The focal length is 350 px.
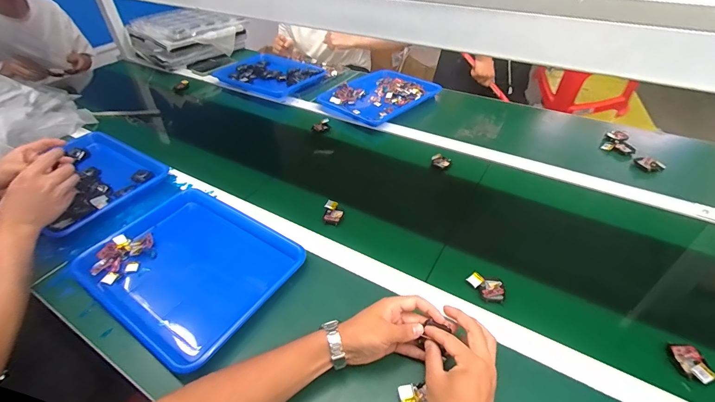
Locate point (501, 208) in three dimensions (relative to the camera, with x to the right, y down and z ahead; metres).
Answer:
(0.306, 0.016, 0.746)

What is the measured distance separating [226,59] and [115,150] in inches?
23.85

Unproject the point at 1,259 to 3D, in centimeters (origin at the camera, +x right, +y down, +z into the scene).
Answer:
(-54.7, 9.0, 53.8)

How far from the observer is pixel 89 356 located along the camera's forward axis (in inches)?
22.93

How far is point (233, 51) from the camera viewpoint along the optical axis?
4.379 feet

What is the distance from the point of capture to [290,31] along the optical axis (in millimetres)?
1379

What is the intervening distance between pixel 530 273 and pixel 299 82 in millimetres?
813

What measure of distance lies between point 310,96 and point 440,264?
2.410ft

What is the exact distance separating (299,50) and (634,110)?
1.473 metres

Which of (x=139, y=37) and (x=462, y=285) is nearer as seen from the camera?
(x=462, y=285)

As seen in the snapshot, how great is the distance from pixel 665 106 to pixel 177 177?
2.638 m

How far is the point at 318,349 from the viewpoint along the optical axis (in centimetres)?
42.7

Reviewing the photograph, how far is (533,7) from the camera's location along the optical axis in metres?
0.285

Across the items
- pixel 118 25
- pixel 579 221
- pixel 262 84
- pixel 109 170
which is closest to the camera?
pixel 579 221

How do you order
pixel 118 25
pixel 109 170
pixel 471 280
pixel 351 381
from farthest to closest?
pixel 118 25 > pixel 109 170 > pixel 471 280 > pixel 351 381

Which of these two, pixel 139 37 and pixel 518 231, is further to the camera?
pixel 139 37

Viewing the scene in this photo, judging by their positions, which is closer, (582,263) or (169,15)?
(582,263)

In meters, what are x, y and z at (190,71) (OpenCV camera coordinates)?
(-0.600, -0.468, 1.260)

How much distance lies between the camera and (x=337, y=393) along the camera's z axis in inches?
17.34

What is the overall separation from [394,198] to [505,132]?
344 mm

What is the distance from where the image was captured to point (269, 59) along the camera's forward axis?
49.55 inches

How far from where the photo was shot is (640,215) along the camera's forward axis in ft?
2.321

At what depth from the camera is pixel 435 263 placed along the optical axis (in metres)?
0.590
